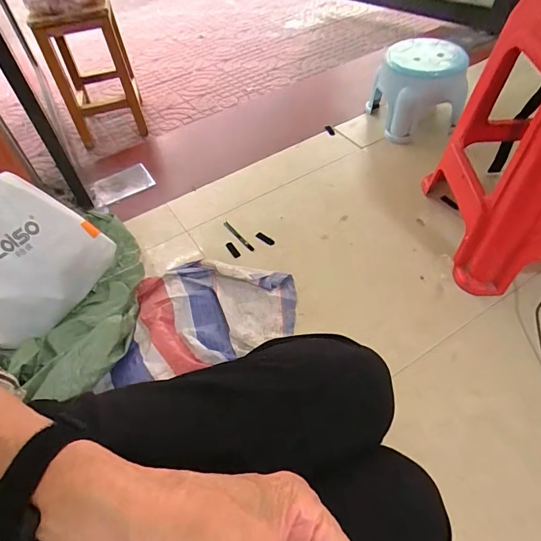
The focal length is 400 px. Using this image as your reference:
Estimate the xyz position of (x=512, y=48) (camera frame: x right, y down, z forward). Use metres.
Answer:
(0.467, -0.429, 0.768)

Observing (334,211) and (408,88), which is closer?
(334,211)

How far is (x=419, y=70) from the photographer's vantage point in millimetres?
1193

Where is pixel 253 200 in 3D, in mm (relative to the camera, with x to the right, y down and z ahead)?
(-48, -192, 1083)

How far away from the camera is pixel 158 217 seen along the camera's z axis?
3.437ft

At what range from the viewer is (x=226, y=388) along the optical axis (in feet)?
1.004

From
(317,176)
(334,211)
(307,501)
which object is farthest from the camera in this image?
(317,176)

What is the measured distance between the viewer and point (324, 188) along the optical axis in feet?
3.662

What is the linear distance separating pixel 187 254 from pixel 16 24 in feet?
3.028

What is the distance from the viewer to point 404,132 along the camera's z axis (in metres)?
1.230

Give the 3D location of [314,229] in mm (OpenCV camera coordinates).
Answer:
(112, -103, 1013)

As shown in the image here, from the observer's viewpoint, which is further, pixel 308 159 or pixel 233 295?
pixel 308 159

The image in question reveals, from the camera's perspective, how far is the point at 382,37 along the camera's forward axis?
6.681ft

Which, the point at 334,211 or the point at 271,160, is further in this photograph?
the point at 271,160

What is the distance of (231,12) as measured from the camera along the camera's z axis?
2.088 metres

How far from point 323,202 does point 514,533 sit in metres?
0.779

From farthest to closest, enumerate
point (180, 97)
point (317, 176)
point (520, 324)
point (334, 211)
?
point (180, 97)
point (317, 176)
point (334, 211)
point (520, 324)

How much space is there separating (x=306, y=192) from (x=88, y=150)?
73.8cm

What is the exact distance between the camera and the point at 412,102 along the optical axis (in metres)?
1.219

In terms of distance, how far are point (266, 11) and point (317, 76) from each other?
0.818 metres

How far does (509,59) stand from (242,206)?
2.223 feet

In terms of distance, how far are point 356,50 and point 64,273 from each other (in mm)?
1579

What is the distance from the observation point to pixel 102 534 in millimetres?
183
